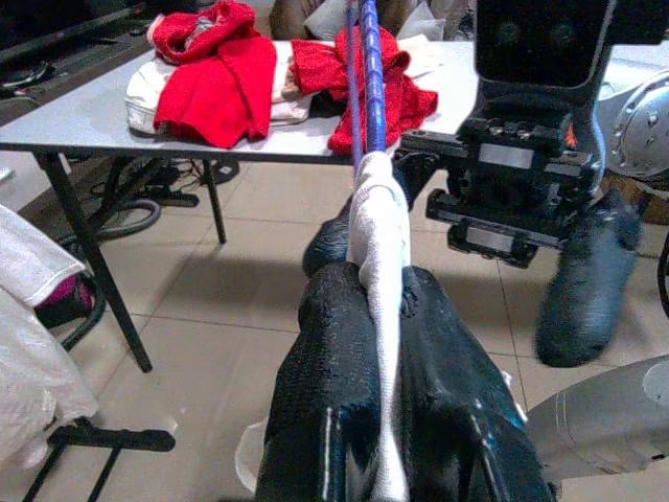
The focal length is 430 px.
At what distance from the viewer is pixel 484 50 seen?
14.6cm

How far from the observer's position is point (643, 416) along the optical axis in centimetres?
39.4

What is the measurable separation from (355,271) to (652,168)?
21.3 cm

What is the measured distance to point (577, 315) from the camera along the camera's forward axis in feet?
0.369

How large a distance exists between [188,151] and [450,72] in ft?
1.872

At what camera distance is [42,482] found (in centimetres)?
89.1

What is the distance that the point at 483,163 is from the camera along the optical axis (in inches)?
6.23

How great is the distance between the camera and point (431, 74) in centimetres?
88.4

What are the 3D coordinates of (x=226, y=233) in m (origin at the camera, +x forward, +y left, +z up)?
(1.491, 0.402, 0.074)

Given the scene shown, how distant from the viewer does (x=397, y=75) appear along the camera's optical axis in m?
0.706

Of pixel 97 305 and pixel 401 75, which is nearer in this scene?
pixel 401 75

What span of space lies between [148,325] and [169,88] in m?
0.758

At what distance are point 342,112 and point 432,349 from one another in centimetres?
71.0

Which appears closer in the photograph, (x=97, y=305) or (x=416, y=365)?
(x=416, y=365)

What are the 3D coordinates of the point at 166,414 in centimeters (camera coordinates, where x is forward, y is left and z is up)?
(99.7, 41.0, -37.6)

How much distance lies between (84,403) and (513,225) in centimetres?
88.7

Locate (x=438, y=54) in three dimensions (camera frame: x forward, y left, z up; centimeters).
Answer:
(92.6, -21.5, 44.0)

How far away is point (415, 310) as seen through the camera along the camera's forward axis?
0.243ft

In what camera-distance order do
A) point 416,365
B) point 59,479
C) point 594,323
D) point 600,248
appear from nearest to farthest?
point 416,365 → point 594,323 → point 600,248 → point 59,479

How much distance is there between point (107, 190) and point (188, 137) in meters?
0.351

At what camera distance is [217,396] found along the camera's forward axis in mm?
1031

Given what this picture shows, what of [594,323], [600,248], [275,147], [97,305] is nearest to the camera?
[594,323]

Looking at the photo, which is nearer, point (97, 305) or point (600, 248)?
point (600, 248)
